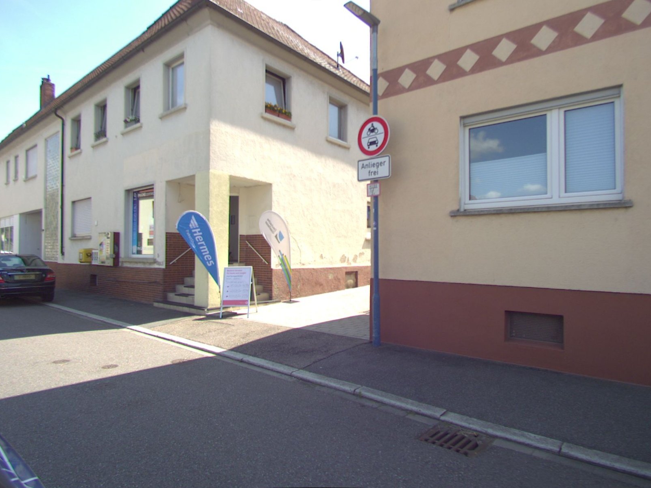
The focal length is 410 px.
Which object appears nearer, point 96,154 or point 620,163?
point 620,163

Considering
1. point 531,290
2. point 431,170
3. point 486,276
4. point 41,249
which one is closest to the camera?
point 531,290

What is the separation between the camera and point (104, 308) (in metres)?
10.6

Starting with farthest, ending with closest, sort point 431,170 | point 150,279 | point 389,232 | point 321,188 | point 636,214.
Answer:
point 389,232
point 321,188
point 150,279
point 431,170
point 636,214

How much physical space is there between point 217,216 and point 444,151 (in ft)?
18.7

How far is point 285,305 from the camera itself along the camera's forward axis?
10.6m

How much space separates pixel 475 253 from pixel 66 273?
50.3 ft

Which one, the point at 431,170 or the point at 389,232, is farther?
the point at 389,232

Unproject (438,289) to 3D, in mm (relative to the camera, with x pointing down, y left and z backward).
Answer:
(628, -1595, -5747)

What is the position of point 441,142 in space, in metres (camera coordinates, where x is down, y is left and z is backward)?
(-1.39, -1.64, -5.76)

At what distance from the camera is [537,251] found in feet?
16.3

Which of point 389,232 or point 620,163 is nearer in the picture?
point 620,163

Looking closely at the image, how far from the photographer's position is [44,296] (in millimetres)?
12153

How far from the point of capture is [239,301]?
8784 mm

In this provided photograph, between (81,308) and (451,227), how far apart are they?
33.0ft

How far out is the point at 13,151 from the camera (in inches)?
828

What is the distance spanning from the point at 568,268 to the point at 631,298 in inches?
25.6

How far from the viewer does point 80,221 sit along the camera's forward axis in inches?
583

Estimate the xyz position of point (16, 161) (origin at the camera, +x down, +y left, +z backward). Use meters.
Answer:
(-4.17, 16.11, -20.89)

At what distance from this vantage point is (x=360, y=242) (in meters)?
14.4

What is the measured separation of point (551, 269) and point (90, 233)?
14105 millimetres

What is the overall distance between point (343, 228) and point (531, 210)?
8.83 metres

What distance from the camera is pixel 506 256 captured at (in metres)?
5.20
